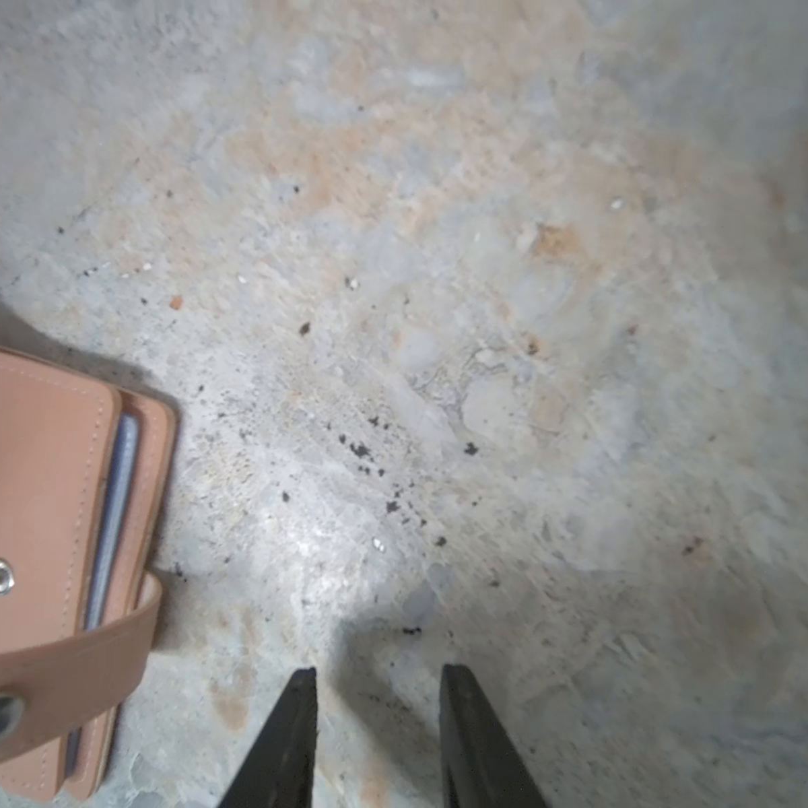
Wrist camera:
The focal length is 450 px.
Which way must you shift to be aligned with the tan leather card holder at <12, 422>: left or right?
left
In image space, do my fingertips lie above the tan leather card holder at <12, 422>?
no
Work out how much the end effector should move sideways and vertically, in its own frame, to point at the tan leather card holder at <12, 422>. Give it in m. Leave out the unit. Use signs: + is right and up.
-0.089, 0.041
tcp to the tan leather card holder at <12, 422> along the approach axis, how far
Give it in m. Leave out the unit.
0.035
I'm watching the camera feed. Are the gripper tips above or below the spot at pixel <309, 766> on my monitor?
above
